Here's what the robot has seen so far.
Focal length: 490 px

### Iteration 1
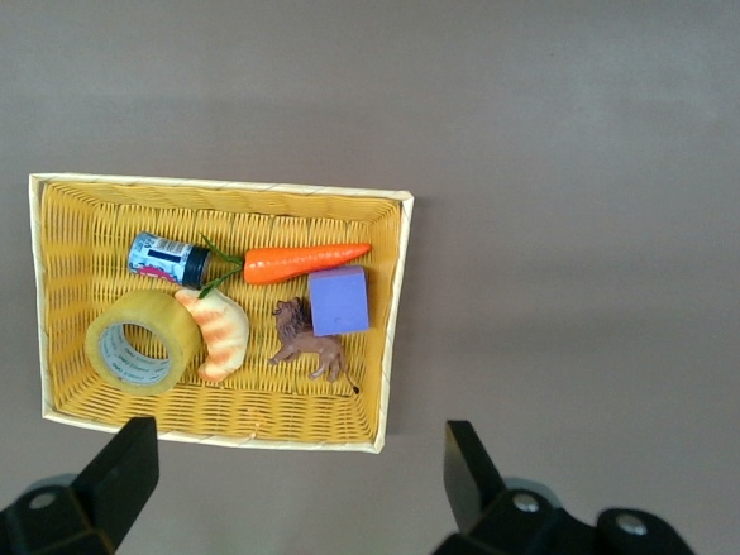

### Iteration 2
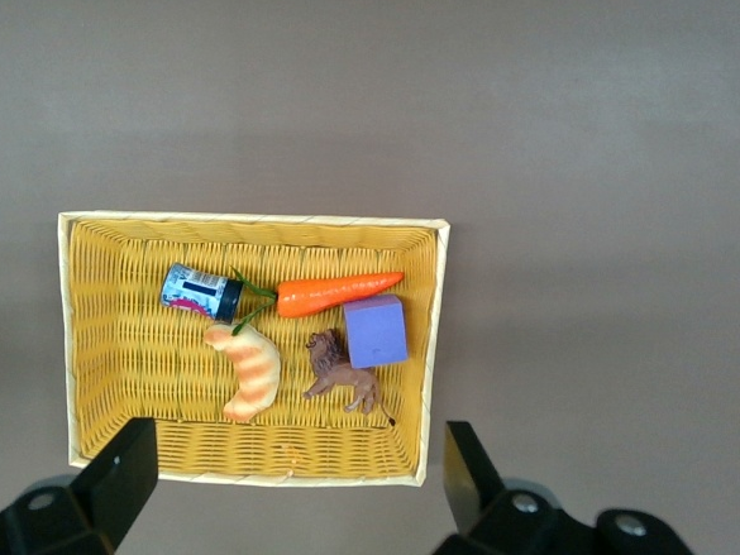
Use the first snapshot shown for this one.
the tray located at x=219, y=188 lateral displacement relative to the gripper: 0.105 metres to the left

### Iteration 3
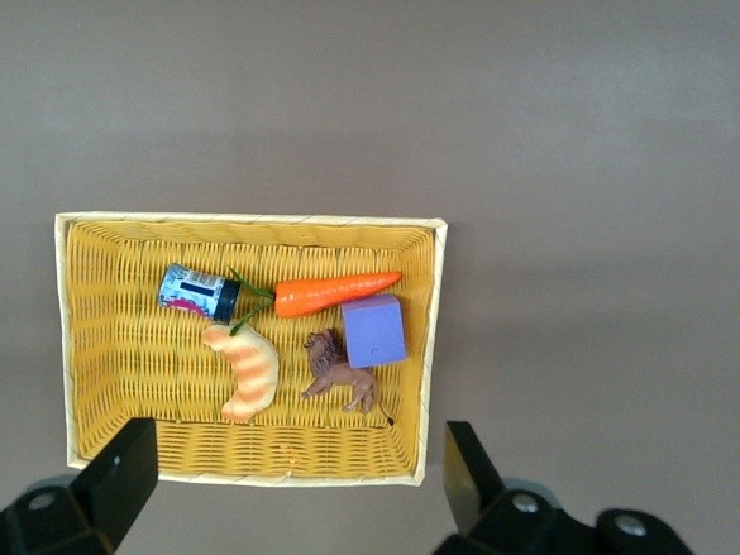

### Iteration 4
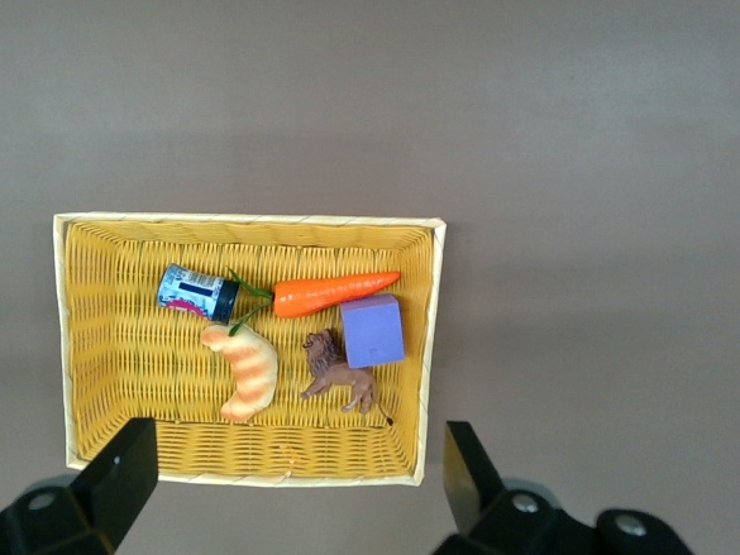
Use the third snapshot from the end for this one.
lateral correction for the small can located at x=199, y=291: left
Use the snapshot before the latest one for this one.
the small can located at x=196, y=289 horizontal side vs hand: left
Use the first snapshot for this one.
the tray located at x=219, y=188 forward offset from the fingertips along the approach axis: 0.339 metres
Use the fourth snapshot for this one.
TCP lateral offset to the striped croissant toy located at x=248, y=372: 0.083 metres to the left
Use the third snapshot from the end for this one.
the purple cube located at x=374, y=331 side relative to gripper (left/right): right
